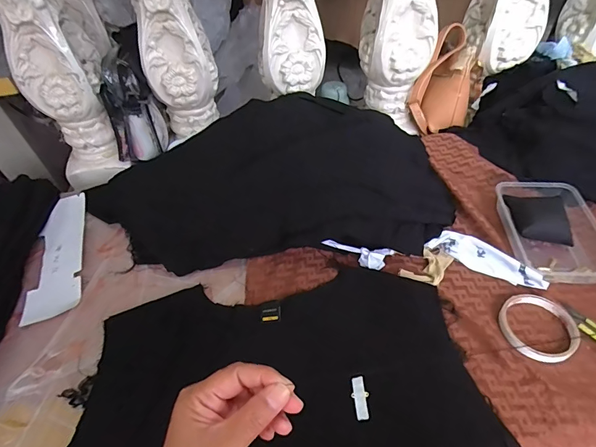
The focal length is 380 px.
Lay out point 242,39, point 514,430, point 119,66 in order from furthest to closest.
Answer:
point 242,39
point 119,66
point 514,430

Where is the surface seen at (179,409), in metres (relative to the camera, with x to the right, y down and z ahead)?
(-0.081, 0.126, 0.259)

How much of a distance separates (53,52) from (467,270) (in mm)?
693

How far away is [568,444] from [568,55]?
0.700 metres

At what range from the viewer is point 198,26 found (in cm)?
65.7

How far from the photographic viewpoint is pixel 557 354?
0.435 m

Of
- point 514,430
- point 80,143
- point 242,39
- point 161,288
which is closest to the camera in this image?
point 514,430

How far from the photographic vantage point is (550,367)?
0.432 metres

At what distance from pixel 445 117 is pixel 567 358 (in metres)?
0.484

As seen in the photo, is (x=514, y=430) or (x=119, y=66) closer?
(x=514, y=430)

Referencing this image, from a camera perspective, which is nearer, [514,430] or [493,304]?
[514,430]

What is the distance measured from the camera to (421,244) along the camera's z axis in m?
0.536

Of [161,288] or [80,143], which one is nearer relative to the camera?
[161,288]

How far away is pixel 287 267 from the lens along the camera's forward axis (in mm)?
544

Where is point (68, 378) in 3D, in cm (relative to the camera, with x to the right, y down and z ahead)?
(-27.5, 18.6, 45.5)

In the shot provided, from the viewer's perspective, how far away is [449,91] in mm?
729

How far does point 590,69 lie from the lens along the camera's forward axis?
63.3 cm

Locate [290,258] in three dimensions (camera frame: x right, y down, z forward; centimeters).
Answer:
(-1.1, 5.1, 55.2)

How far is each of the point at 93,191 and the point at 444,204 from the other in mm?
587

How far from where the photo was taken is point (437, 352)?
44.5 centimetres

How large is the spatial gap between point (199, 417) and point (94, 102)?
2.003 feet

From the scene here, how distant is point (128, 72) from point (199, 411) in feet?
1.909

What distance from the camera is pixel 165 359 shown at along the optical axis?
463 mm
